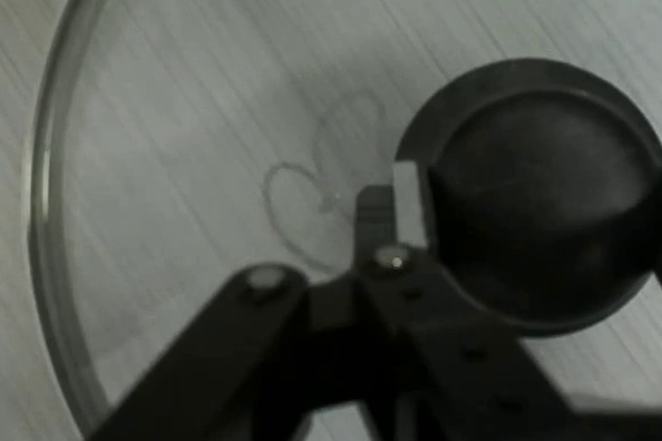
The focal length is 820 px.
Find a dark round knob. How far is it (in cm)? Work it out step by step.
Pixel: (533, 143)
Edge pixels: (493, 64), (599, 318)
Size in pixels = sqrt((599 - 493)^2 + (318 - 64)^2) = 275 px
Real size: about 5.3 cm
Depth = focal length * real size / size in pixels = 820 * 5.3 / 275 = 15.8 cm
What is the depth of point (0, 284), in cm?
22.5
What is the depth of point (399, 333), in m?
0.106
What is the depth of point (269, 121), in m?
0.226
